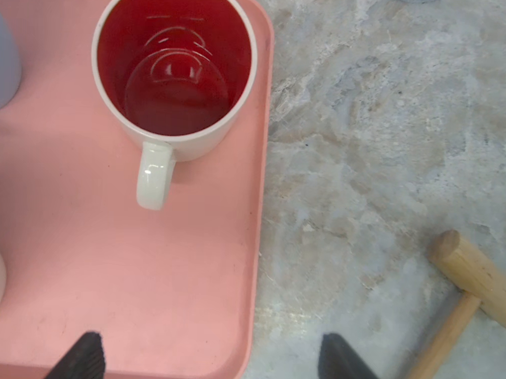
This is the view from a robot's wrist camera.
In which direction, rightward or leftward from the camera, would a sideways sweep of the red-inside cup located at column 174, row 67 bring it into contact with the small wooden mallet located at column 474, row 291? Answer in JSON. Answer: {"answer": "rightward"}
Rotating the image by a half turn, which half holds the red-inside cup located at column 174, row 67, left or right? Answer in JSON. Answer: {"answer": "right"}
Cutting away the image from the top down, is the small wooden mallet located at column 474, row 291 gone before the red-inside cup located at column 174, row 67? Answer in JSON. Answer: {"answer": "no"}
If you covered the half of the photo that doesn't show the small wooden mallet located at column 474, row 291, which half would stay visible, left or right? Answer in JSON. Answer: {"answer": "right"}
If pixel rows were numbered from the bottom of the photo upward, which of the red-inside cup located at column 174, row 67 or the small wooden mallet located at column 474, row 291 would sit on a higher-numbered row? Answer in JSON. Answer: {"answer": "the red-inside cup"}
